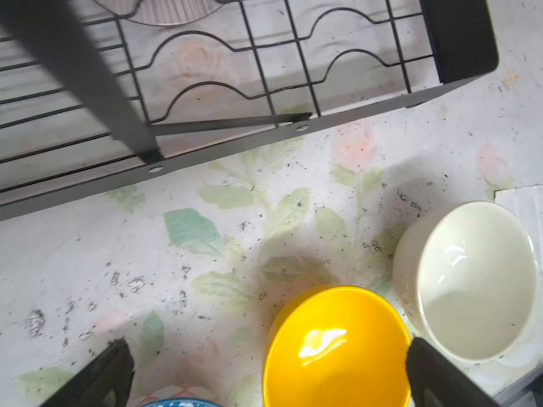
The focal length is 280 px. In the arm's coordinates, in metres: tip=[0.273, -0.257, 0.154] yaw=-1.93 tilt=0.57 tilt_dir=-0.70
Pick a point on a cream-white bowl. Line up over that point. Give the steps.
Cream-white bowl: pixel (465, 273)
Going straight down, the gripper lands at: (232, 275)
Gap right in the picture ≈ 0.214 m
Gap up in the picture ≈ -0.004 m
Picture right, in the arm's axes = (cos(yaw), sin(yaw)) = (cos(-1.93), sin(-1.93)) = (-0.352, -0.936)
Picture up, in the arm's axes = (-sin(yaw), cos(yaw)) = (0.936, -0.352)
Move = gap right × picture right + gap up × picture up = 0.214 × (-0.352, -0.936) + (-0.004) × (0.936, -0.352) = (-0.079, -0.199) m
New position = tip + move = (0.273, -0.257) + (-0.079, -0.199) = (0.194, -0.456) m
Length of the move = √((-0.079)² + (-0.199)²) = 0.214 m
Lined up already (within 0.02 m)? 0.214 ≥ 0.02, so no
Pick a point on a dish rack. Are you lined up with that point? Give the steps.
Dish rack: pixel (3, 66)
Going straight down, the gripper lands at: (232, 275)
Gap right in the picture ≈ -0.163 m
Gap up in the picture ≈ 0.144 m
Picture right, in the arm's axes = (cos(yaw), sin(yaw)) = (cos(-1.93), sin(-1.93)) = (-0.352, -0.936)
Picture up, in the arm's axes = (-sin(yaw), cos(yaw)) = (0.936, -0.352)
Move = gap right × picture right + gap up × picture up = -0.163 × (-0.352, -0.936) + 0.144 × (0.936, -0.352) = (0.192, 0.102) m
New position = tip + move = (0.273, -0.257) + (0.192, 0.102) = (0.465, -0.155) m
Length of the move = √(0.192² + 0.102²) = 0.217 m
Lined up (within 0.02 m)? 0.217 ≥ 0.02, so no
